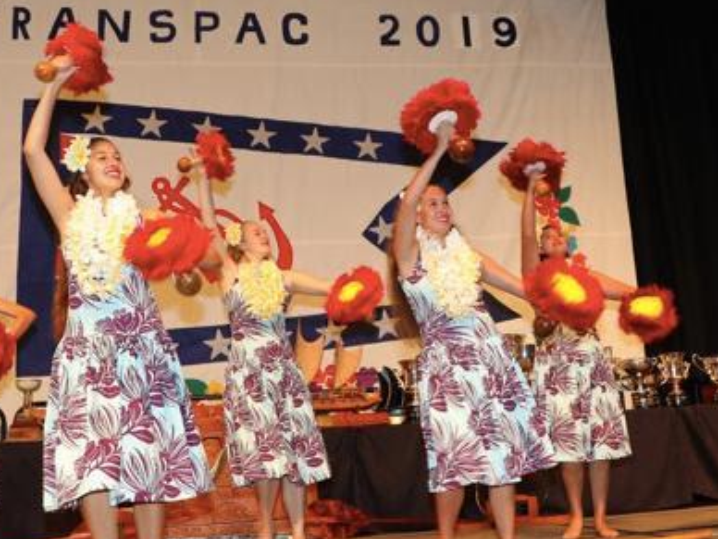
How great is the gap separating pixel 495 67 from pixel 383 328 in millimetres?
2446

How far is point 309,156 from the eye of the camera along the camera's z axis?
7.51 m

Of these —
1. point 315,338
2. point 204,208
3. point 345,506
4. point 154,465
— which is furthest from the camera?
point 315,338

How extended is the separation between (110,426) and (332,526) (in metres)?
3.12

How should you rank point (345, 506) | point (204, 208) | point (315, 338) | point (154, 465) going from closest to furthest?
point (154, 465), point (204, 208), point (345, 506), point (315, 338)

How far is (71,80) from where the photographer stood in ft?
10.00

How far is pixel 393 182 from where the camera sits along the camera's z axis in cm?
756

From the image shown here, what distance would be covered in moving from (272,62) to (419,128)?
14.6ft

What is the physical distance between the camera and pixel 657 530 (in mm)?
4818

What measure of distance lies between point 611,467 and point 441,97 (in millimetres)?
3716

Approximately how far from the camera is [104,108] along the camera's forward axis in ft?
24.1

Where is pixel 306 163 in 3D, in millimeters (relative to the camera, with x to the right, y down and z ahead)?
(-411, -829, 7490)

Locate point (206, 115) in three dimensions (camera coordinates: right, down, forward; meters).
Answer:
(-1.18, -1.20, 7.44)

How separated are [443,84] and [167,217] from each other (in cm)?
108

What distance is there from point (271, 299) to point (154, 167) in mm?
2894

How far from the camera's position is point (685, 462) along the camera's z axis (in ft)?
20.7

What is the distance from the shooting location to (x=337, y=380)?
664 centimetres

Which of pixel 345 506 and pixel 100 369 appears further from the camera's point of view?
pixel 345 506

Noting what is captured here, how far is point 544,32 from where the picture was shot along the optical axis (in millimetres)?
8074

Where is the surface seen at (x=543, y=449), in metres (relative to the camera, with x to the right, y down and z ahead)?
(0.69, 0.67, 3.57)

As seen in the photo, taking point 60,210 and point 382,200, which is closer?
point 60,210

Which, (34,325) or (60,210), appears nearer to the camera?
(60,210)

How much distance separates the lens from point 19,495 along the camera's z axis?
5759mm
